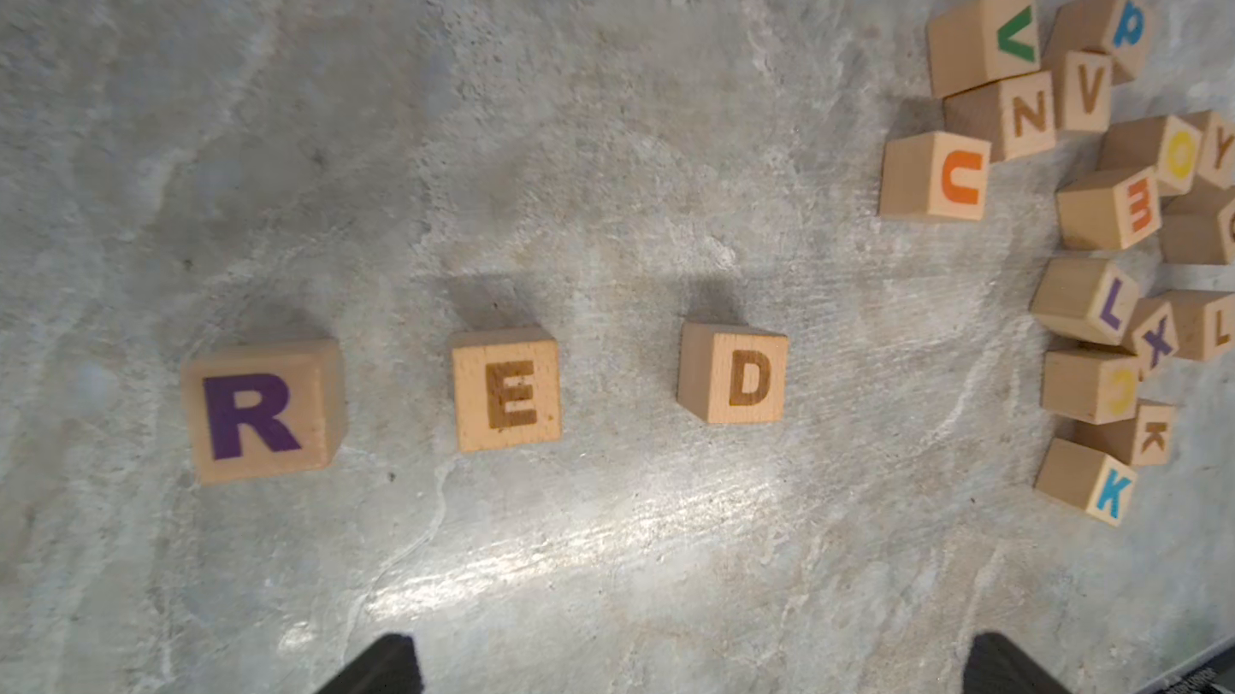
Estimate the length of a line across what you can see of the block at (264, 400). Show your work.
Actual size ≈ 3.2 cm
Edges: (257, 346), (275, 475)
Size in the image = √((275 - 257)² + (475 - 346)²) = 130 px
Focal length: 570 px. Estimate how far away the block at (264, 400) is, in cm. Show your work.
Distance = focal length × actual size / size in the image = 570 × 3.2 / 130 = 14.0 cm
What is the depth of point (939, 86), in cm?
24.8
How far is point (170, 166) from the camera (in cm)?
15.7
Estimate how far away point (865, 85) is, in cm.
24.0
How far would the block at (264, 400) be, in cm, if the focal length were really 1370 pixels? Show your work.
Distance = focal length × actual size / size in the image = 1370 × 3.2 / 130 = 33.7 cm
